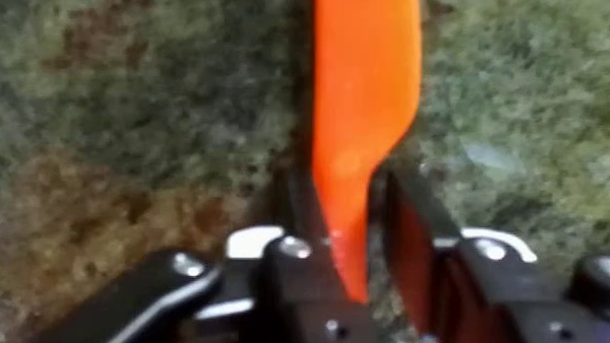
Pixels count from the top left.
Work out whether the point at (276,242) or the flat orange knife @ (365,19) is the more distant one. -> the flat orange knife @ (365,19)
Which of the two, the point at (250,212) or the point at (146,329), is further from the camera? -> the point at (250,212)
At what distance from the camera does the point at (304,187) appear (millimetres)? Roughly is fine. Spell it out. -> one hundred fifty-seven millimetres
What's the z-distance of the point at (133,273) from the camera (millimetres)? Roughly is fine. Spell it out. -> one hundred eighteen millimetres
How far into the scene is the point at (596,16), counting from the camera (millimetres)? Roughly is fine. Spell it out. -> one hundred seventy-one millimetres
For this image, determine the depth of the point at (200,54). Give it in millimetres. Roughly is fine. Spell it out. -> one hundred fifty-five millimetres
